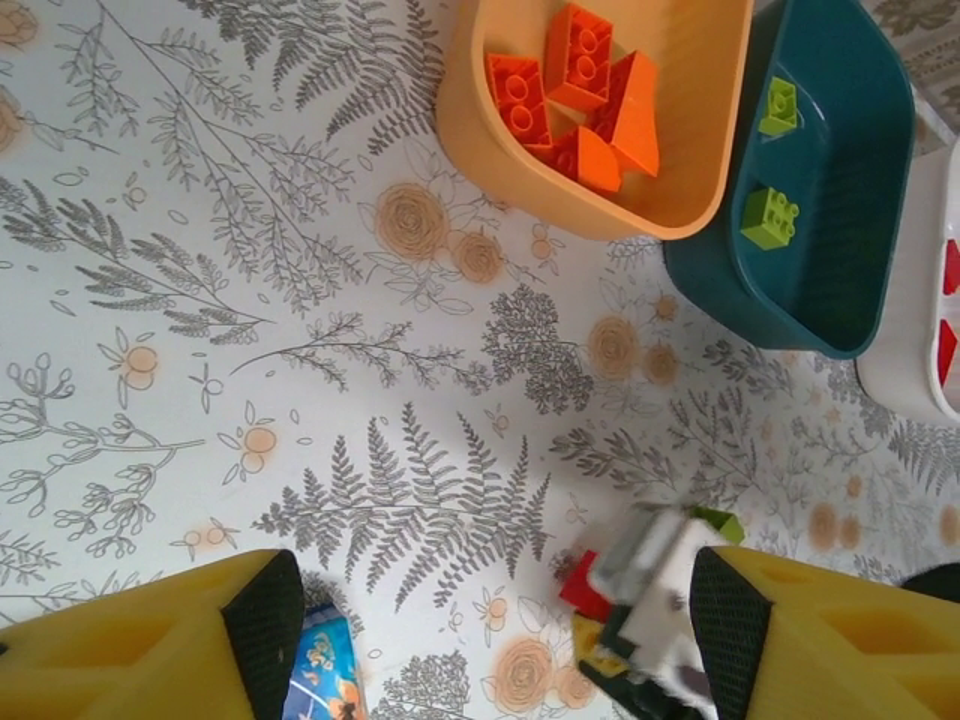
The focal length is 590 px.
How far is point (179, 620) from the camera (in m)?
0.068
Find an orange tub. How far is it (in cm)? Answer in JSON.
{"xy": [695, 38], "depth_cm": 36.4}
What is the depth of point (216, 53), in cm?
25.5
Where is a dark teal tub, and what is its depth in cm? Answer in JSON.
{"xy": [812, 293], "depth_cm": 43.8}
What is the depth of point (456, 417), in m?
0.307
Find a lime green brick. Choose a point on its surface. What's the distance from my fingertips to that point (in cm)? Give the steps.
Where the fingertips would meet: at (496, 574), depth ~ 9.4 cm
Lime green brick: at (771, 213), depth ~ 40.9 cm
Forward = object depth - fingertip depth = 40.9 - 9.4 = 31.5 cm
Right of the fingertips ~ 20.0 cm
Down from the fingertips ~ -13.8 cm
Total distance = sqrt(forward**2 + right**2 + down**2) = sqrt(31.5**2 + 20.0**2 + (-13.8)**2) = 39.8 cm
